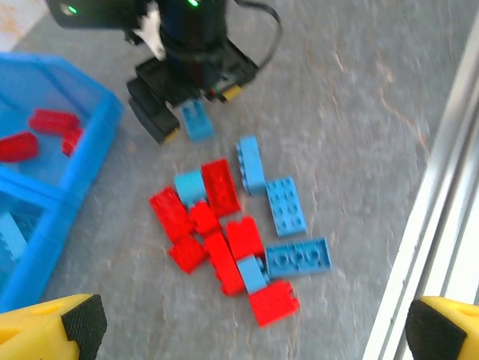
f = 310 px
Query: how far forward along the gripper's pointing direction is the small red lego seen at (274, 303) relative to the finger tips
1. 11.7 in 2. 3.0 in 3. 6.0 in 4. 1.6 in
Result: 3. 6.0 in
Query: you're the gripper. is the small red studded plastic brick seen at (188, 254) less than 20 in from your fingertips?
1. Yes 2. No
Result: 1. Yes
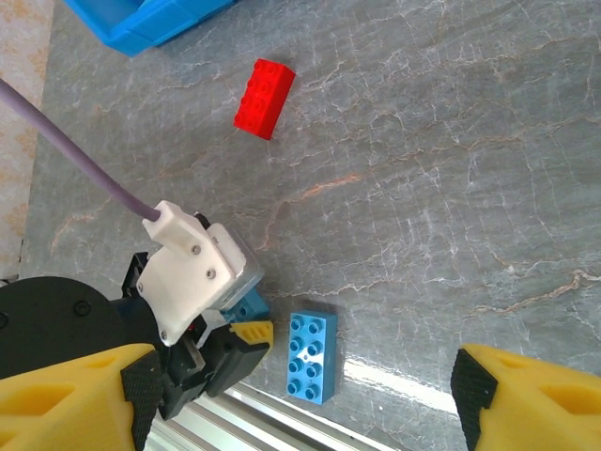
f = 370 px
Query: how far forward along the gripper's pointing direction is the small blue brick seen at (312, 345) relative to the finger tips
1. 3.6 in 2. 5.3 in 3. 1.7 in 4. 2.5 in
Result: 2. 5.3 in
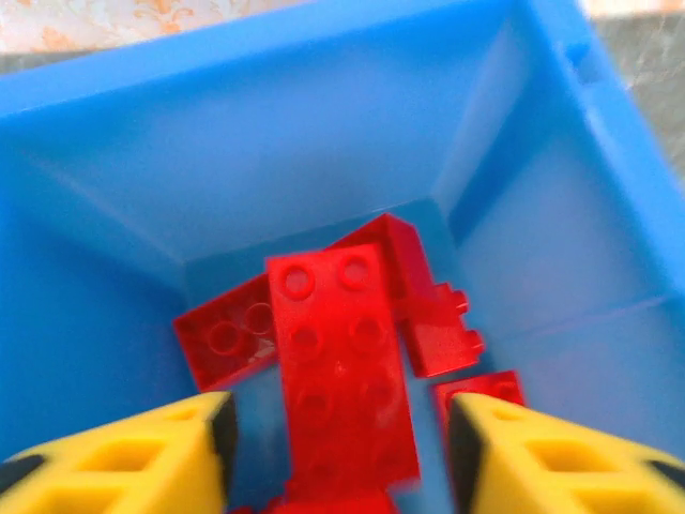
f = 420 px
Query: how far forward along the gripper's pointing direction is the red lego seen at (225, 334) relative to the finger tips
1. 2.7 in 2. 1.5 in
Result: 1. 2.7 in
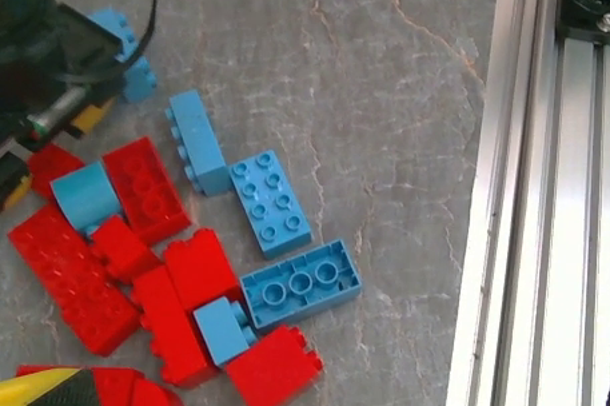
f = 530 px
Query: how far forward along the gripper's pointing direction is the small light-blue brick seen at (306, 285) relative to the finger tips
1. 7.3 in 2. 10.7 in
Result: 1. 7.3 in
